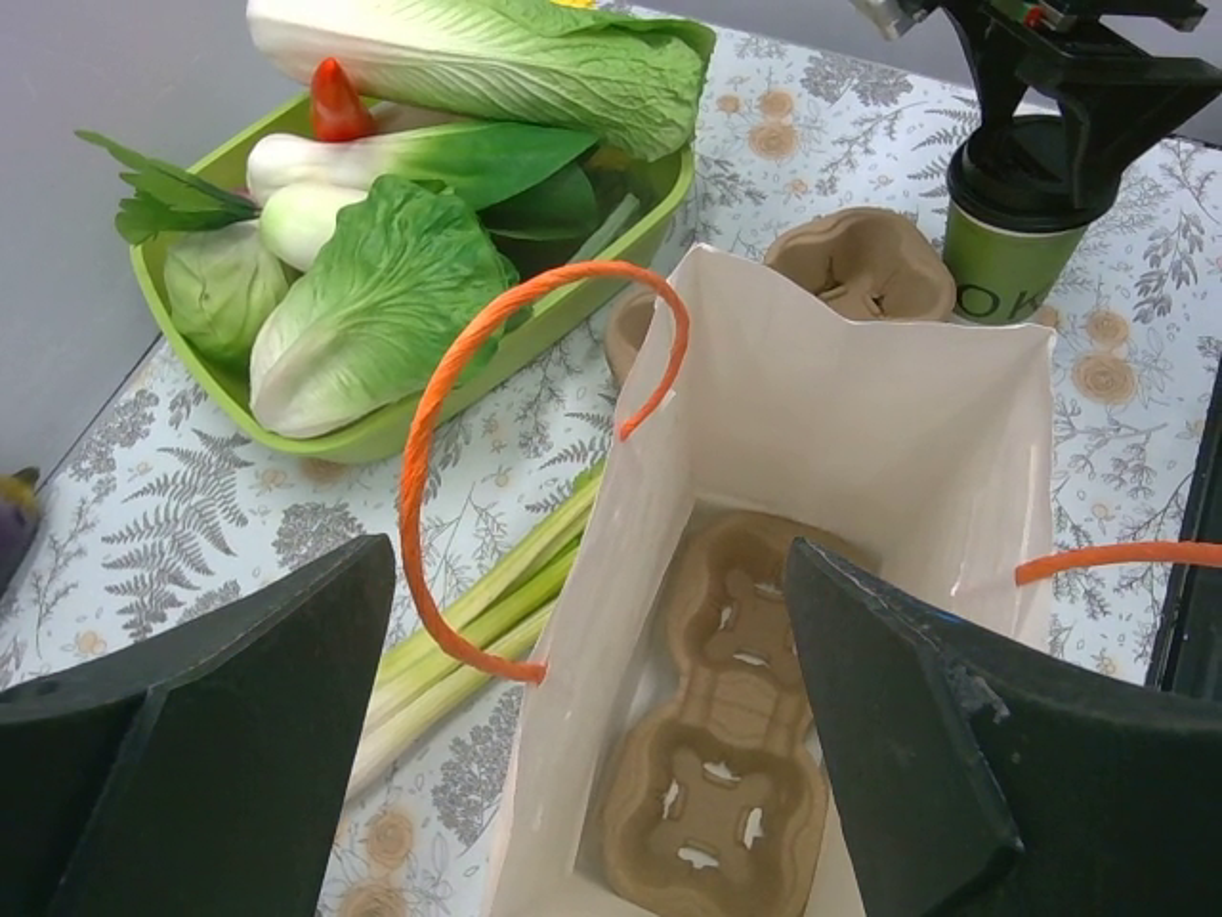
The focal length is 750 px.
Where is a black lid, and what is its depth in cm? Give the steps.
Location: (1007, 176)
Edge pixels: (976, 130), (1077, 226)
Size in the image = √((1077 - 976)² + (226 - 130)²) = 139 px
Actual size ≈ 8.1 cm
Depth = focal length · actual size / size in the image = 750 · 8.1 / 139 = 43.7 cm
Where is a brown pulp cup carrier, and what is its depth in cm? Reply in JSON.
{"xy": [715, 803], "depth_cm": 40.9}
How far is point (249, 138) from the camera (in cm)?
55.0
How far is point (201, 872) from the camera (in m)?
0.079
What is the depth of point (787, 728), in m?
0.394
